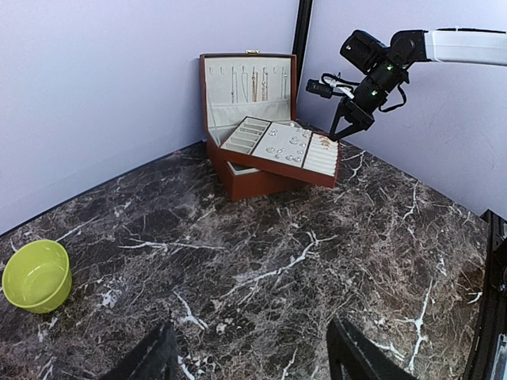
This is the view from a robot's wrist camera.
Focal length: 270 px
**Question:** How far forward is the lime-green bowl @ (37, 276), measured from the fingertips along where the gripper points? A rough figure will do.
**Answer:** 166 mm

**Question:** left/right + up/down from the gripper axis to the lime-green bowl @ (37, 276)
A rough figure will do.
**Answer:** left by 317 mm; down by 156 mm

